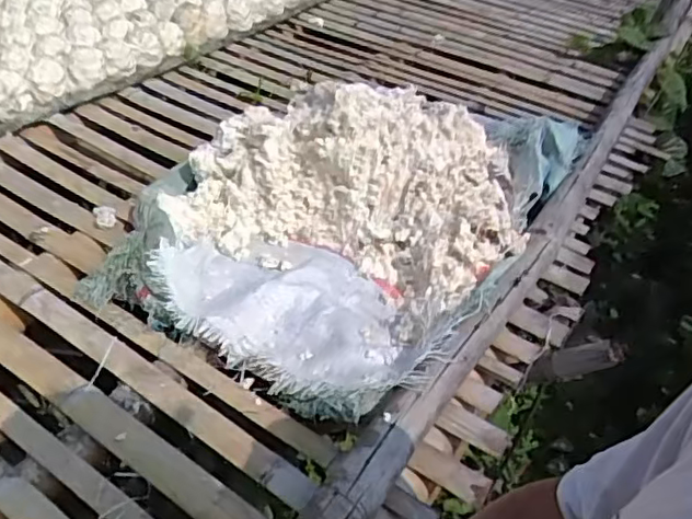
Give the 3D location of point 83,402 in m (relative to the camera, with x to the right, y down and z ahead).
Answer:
(-0.312, 0.170, 0.767)

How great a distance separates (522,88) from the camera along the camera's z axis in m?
1.645

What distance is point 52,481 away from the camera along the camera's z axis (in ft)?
2.262

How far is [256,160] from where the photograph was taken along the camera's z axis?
3.393ft

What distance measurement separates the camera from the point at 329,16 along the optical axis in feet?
6.421

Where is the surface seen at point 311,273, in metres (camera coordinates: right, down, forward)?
(-0.051, 0.020, 0.961)

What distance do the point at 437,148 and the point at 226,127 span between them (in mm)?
351

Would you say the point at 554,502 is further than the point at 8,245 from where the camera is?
No

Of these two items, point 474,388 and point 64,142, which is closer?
point 474,388

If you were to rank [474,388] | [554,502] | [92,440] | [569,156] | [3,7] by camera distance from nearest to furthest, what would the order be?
[554,502] → [92,440] → [474,388] → [569,156] → [3,7]

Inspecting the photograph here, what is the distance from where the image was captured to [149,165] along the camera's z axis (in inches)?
46.89

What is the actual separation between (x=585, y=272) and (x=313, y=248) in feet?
1.456

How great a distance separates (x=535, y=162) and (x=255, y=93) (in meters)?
0.663

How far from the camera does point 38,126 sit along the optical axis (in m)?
1.264

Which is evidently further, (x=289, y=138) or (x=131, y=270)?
(x=289, y=138)

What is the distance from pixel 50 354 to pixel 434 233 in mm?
546

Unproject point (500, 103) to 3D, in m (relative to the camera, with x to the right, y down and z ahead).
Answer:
(0.361, -0.363, 1.528)

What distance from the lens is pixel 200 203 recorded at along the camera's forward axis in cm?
104.9

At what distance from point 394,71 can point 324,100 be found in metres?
0.692

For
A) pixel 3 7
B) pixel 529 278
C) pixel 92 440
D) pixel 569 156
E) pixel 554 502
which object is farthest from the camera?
pixel 3 7

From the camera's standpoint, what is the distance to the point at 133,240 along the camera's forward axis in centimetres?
94.5

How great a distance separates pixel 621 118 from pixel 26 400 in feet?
4.027

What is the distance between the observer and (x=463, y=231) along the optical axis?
92.7cm
